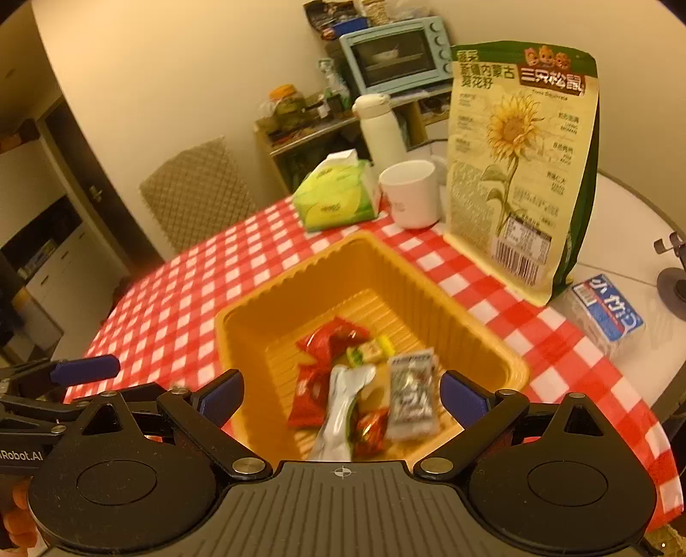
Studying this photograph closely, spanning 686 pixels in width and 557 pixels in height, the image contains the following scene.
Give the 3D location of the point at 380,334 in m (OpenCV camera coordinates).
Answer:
(0.041, 0.042, 0.350)

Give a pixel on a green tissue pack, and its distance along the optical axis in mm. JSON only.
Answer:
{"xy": [338, 197], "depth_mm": 510}

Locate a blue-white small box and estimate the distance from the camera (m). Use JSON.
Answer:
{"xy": [606, 312], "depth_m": 0.225}

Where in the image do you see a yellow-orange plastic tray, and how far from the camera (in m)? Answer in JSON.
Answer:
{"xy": [407, 300], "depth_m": 0.322}

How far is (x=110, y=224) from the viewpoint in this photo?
8.656 feet

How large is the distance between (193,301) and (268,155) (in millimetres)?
707

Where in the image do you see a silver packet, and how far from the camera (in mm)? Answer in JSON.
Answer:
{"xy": [343, 406], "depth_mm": 271}

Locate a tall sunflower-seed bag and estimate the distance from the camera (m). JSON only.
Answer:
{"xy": [519, 163], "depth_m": 0.265}

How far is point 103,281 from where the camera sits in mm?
2475

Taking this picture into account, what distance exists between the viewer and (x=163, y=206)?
1.165 metres

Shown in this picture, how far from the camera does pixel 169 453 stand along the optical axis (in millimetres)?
55

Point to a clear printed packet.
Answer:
(411, 393)

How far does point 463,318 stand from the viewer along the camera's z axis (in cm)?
24.3

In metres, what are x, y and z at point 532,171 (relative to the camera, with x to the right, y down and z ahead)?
(0.184, -0.121, 0.255)

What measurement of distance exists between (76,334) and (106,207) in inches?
55.78

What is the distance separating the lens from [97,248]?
8.223 feet

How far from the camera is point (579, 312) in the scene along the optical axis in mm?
252

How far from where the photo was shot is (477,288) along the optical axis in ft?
1.134

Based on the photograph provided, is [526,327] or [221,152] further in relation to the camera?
[221,152]

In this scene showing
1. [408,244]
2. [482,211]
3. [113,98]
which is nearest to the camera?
[482,211]

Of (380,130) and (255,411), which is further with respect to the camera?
(380,130)

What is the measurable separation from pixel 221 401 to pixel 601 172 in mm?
666

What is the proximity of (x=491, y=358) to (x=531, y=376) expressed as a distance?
0.070 meters
